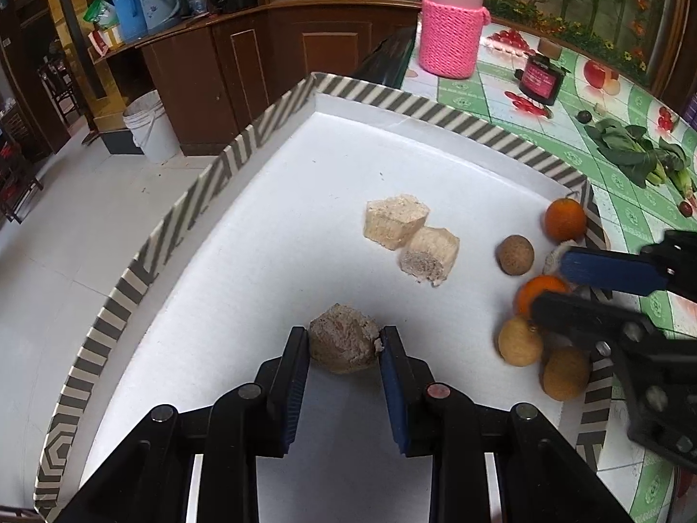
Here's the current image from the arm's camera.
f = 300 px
Reading the image from its top edge downward, does the pink knitted jar come after the small orange at (564, 217)?
a. yes
b. no
b
Listing the small orange at (564, 217) and the pink knitted jar by position from left to right, someone accidentally reversed the order. Which ended up last, the small orange at (564, 217) or the pink knitted jar?
a. the small orange
b. the pink knitted jar
b
If you cut the photo vertically between the pale chunk at (342, 337) and the pink knitted jar, would the pink knitted jar be on the left-hand piece?
a. no
b. yes
a
Would pushing the beige chunk at (393, 219) to the left, as seen from the camera, move it toward the small orange at (564, 217)?
a. yes
b. no
b
If a torch held at the camera lights two identical objects, which ends up lit more strongly, the beige chunk at (393, 219) or the pink knitted jar?
a. the beige chunk
b. the pink knitted jar
a
